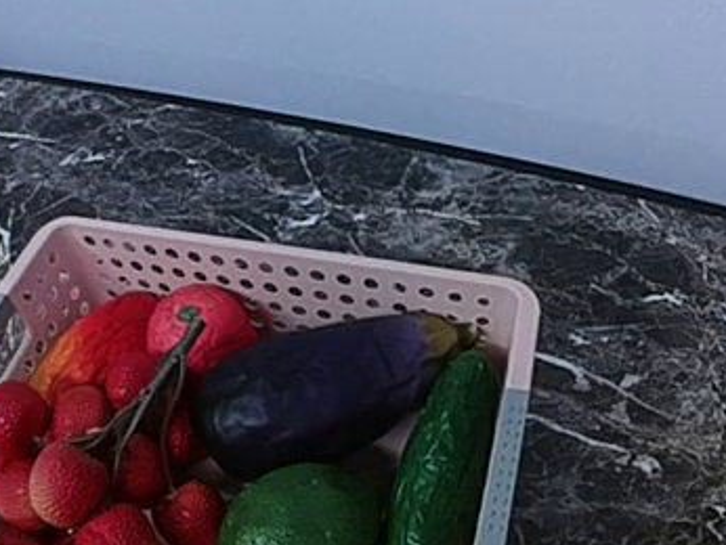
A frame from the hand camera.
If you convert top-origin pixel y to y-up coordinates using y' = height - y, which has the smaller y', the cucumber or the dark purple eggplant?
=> The cucumber.
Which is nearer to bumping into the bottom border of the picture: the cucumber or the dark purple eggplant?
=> The cucumber.
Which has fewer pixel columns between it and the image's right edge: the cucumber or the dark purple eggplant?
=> The cucumber.
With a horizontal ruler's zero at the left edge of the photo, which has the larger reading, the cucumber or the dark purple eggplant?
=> The cucumber.
